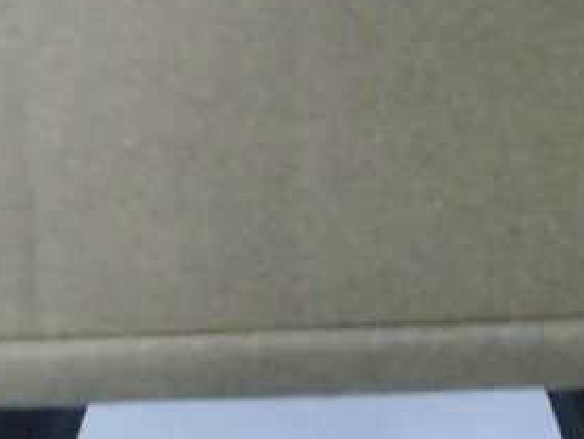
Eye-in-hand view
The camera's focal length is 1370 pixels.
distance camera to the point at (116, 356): 9 cm
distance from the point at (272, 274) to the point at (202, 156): 1 cm
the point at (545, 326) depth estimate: 9 cm
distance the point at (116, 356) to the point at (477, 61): 3 cm
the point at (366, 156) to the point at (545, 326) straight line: 2 cm
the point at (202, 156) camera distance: 9 cm
